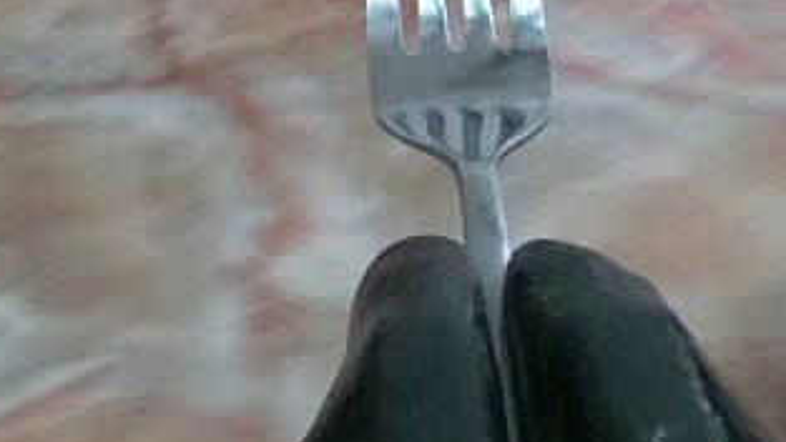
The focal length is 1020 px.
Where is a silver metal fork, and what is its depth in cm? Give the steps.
Pixel: (468, 101)
Opposite edges: (373, 85), (547, 63)
Span in the image = √((547 − 373)² + (85 − 63)²) = 175 px
Physical span ≈ 2.3 cm
Depth = focal length × physical span ÷ span in the image = 1020 × 2.3 ÷ 175 = 13.4 cm
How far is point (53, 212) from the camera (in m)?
0.42
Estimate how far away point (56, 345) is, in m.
0.34
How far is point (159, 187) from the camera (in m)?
0.44
